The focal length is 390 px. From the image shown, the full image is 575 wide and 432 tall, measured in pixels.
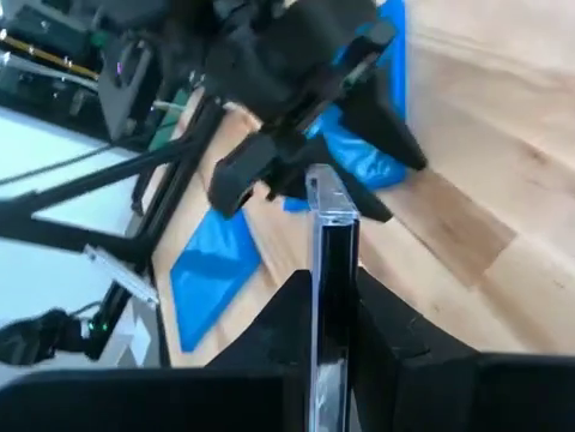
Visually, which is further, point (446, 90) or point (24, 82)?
point (24, 82)

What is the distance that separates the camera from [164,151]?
0.60 metres

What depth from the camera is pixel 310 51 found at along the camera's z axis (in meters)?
0.21

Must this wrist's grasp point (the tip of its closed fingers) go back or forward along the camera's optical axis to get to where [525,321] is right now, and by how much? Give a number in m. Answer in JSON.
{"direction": "forward", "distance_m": 0.095}

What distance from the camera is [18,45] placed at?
2.86m

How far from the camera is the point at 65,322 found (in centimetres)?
74.1

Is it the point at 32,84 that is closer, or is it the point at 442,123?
the point at 442,123

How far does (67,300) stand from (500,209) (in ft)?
10.08

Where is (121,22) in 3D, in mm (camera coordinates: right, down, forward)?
(-75, -88, 174)

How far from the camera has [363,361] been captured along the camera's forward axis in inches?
2.95

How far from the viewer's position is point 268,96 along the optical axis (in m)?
0.23

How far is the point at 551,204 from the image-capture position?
0.21m

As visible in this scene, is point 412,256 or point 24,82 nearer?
point 412,256

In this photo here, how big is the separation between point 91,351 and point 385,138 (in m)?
0.74

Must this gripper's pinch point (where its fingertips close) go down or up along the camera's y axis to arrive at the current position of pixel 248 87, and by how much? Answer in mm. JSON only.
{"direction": "up", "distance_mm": 96}

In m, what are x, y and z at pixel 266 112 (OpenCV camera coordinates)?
(-0.013, -0.063, 0.236)

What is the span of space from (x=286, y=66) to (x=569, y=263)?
0.18m

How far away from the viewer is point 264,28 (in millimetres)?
218

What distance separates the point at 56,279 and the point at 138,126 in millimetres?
2275

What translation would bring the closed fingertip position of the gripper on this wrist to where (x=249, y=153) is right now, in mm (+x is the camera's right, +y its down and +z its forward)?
(-30, -52, 96)

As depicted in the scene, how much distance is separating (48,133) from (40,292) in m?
1.34

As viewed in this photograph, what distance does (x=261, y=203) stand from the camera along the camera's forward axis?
0.44 meters

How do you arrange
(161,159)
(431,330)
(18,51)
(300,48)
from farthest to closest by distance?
(18,51) → (161,159) → (300,48) → (431,330)

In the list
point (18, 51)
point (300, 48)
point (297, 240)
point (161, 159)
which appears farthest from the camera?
point (18, 51)

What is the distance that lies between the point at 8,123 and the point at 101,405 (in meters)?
3.77

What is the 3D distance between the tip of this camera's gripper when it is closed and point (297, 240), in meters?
0.26

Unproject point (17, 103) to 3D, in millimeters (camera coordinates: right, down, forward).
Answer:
(-2156, -894, 3055)
